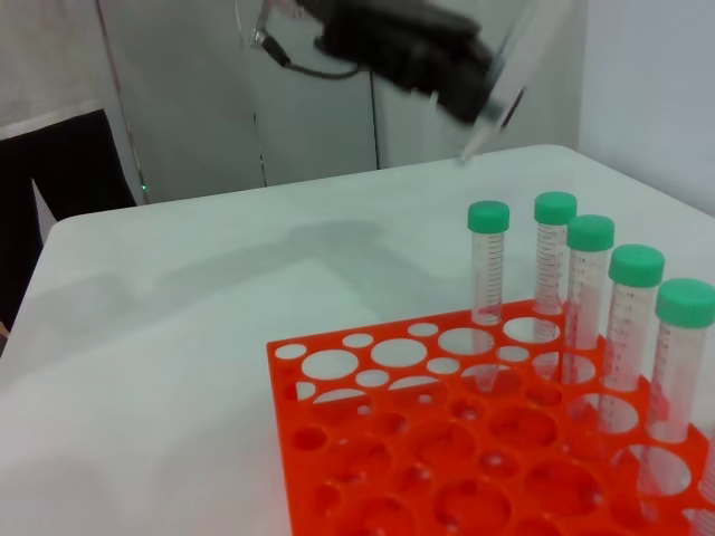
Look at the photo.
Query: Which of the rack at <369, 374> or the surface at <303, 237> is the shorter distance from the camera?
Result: the rack at <369, 374>
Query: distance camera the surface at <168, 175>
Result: approx. 1.903 m
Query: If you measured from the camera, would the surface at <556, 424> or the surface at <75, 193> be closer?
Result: the surface at <556, 424>
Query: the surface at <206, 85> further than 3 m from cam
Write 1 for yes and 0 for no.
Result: 0
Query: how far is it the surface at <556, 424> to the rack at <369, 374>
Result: approx. 0.100 m
